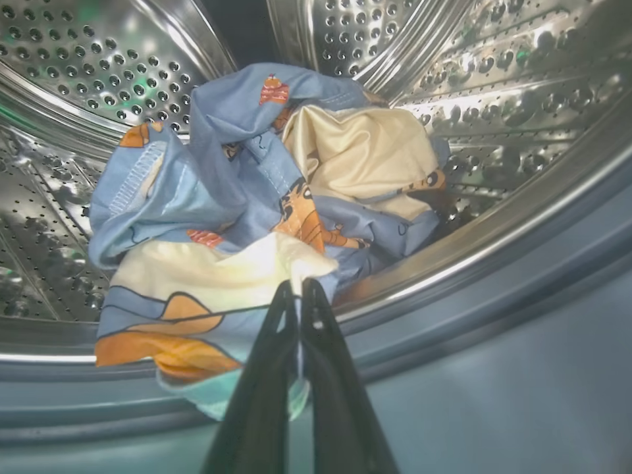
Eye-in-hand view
* **the grey seal at <481, 295> to the surface at <397, 334> straight line:** 1.6 inches
* **the surface at <403, 334> → the surface at <498, 293> length:** 1.7 inches
* **range to the grey seal at <481, 295>:** 5.4 inches
* **the surface at <403, 334> depth estimate:** 5.7 inches
* **the surface at <498, 293> vs the surface at <397, 285> closest:** The surface at <498, 293>
* **the surface at <397, 334> depth from viewpoint:** 5.8 inches
